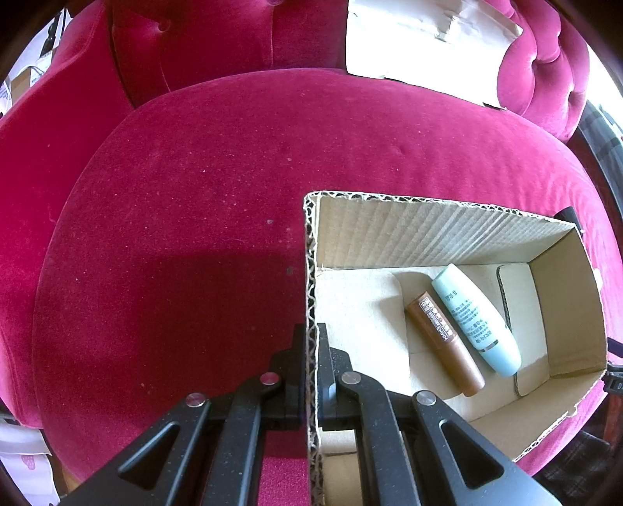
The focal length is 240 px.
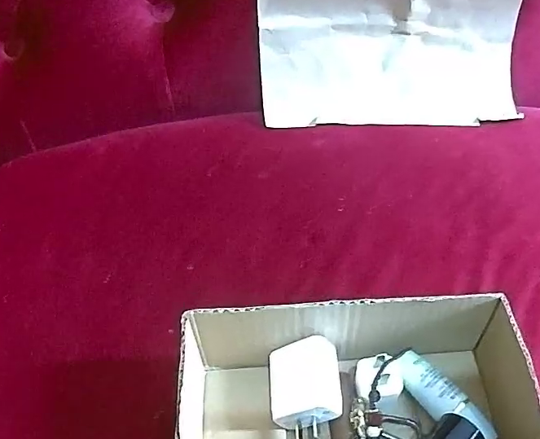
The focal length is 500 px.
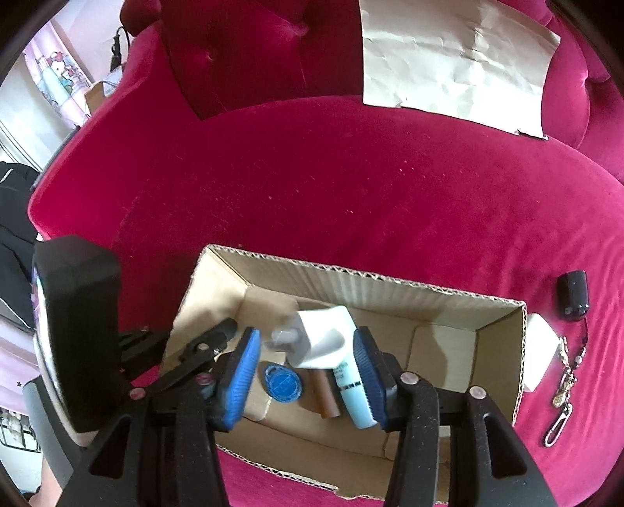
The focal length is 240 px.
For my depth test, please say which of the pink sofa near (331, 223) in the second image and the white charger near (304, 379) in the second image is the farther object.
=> the pink sofa
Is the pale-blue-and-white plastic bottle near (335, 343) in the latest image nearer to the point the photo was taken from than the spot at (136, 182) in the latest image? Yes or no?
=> yes
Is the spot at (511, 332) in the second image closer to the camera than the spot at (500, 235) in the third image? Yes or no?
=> no
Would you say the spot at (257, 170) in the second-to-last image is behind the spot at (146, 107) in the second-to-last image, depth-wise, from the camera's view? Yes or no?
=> no
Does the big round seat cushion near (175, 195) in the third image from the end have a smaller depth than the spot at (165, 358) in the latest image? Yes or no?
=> no
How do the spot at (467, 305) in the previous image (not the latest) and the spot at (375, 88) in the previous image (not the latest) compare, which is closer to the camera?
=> the spot at (467, 305) in the previous image (not the latest)
